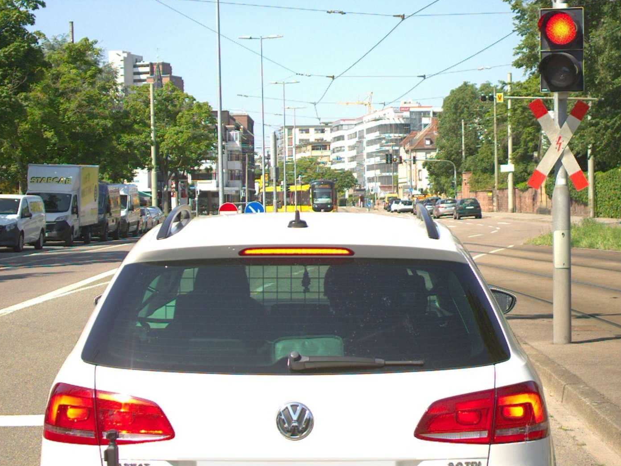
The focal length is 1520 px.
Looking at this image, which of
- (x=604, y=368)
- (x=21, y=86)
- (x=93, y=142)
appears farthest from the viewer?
(x=93, y=142)

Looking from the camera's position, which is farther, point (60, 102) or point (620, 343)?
point (60, 102)

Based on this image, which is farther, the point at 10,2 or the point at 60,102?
the point at 60,102

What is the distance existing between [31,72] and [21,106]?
1.27 meters

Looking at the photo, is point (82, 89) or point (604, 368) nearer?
point (604, 368)

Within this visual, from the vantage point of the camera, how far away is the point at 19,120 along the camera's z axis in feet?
182

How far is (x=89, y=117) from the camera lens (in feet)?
210

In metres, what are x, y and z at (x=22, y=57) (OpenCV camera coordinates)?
(-10.46, -6.33, 55.54)

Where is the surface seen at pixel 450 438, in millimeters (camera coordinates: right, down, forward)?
(410, 595, 4449)

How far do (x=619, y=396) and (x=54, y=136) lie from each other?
56.6m

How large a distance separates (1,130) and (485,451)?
52773mm

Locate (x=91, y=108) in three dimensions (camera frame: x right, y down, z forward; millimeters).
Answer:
(-9113, -5159, 63661)

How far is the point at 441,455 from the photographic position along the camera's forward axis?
4451 millimetres

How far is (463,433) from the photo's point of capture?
4466 mm

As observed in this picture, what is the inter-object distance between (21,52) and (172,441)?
52223 mm

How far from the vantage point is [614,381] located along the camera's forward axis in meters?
11.1

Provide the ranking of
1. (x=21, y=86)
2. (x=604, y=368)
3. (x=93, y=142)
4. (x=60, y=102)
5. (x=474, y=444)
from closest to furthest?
(x=474, y=444), (x=604, y=368), (x=21, y=86), (x=60, y=102), (x=93, y=142)

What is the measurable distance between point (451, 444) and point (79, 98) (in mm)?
62849

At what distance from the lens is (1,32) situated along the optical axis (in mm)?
55899

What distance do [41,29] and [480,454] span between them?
54.9m

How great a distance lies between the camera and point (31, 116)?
55.8 m

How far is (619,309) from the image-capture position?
59.1 ft

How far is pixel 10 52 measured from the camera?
5509 cm
